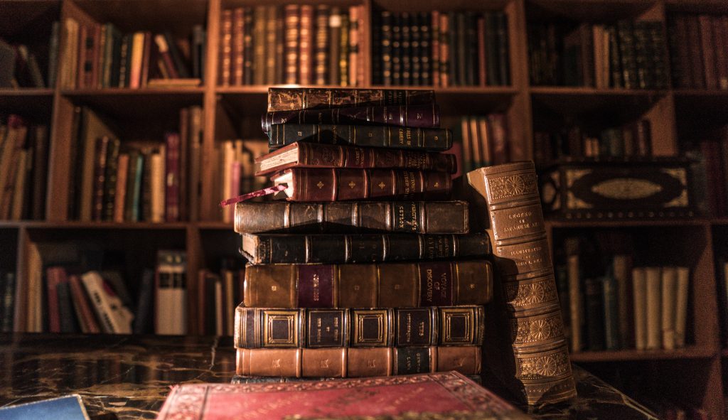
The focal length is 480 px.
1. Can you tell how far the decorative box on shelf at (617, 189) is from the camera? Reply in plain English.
The z-distance from the camera to the decorative box on shelf at (617, 189) is 0.954 metres.
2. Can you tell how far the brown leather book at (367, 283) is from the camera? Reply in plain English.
The z-distance from the camera to the brown leather book at (367, 283) is 0.452 metres.
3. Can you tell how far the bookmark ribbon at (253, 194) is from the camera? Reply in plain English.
The z-distance from the camera to the bookmark ribbon at (253, 194) is 0.503 metres.
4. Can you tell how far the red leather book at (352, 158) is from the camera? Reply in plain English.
The z-distance from the camera to the red leather book at (352, 158) is 0.485 metres.
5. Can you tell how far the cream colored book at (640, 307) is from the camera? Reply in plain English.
The z-distance from the camera to the cream colored book at (640, 307) is 1.000 metres.
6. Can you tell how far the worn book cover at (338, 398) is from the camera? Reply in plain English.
The z-distance from the camera to the worn book cover at (338, 398) is 0.382 metres.
